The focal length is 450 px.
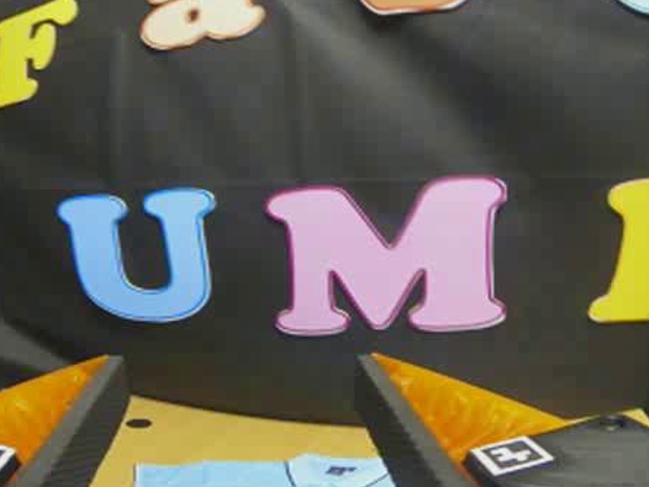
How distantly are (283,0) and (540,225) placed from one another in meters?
0.57

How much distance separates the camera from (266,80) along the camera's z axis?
65.0 cm

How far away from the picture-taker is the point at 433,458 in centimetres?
8.5

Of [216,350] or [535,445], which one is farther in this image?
[216,350]

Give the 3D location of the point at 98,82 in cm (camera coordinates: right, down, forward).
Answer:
(-41.7, -34.2, 70.0)

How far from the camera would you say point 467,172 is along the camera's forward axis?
24.69 inches

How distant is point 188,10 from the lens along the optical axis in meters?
0.65

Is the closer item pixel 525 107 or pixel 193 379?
pixel 525 107

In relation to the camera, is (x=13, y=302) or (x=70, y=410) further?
(x=13, y=302)

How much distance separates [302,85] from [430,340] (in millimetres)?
501

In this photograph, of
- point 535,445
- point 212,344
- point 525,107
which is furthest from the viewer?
point 212,344

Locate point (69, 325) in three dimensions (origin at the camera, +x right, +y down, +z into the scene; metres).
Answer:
(-0.527, 0.214, 0.809)

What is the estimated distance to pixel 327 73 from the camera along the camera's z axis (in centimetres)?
62.7

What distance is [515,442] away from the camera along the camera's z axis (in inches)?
3.23

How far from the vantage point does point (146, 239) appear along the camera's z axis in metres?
0.74

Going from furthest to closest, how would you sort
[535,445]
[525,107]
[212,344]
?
[212,344]
[525,107]
[535,445]

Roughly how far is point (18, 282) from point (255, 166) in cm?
62.4

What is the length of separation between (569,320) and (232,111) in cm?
69.2

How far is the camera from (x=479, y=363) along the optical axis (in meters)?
0.69

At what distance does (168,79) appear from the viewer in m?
0.68

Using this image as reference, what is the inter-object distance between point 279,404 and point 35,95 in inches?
33.61

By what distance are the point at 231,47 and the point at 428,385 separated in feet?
2.26

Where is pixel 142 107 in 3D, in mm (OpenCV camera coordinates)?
(-314, -270, 695)
